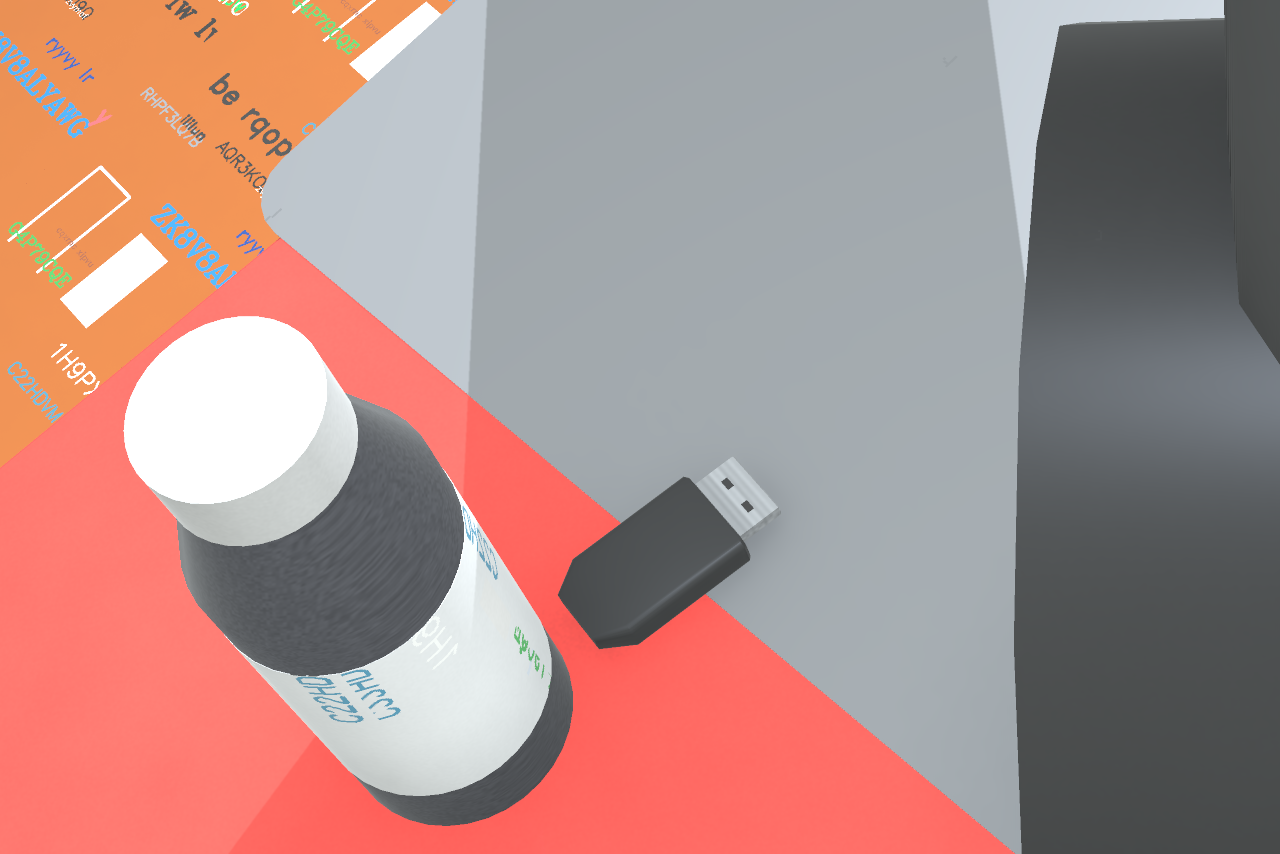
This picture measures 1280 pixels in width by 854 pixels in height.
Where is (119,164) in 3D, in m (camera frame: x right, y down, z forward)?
(-0.354, -0.178, 1.609)

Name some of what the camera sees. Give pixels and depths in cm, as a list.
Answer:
- plug (666, 556): 42.0 cm

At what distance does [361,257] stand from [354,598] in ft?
0.48

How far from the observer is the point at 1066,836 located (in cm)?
21.4

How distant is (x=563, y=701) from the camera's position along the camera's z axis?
0.41 m

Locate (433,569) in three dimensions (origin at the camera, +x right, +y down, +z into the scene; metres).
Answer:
(-0.031, 0.021, 0.352)

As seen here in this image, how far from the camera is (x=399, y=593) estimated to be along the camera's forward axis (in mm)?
347

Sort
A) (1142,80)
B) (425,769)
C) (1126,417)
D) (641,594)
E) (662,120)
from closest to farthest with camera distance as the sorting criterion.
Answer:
(1126,417) → (1142,80) → (425,769) → (641,594) → (662,120)

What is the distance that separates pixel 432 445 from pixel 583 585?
0.161 feet

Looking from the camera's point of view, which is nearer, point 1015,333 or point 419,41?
point 1015,333

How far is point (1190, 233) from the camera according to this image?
0.21m

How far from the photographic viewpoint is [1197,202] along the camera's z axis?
0.21 m

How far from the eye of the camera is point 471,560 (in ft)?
1.20

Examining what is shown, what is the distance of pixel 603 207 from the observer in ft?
1.54

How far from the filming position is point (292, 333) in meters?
0.33

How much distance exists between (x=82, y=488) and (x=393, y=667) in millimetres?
132

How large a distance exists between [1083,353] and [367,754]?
0.670ft

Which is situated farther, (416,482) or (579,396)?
(579,396)
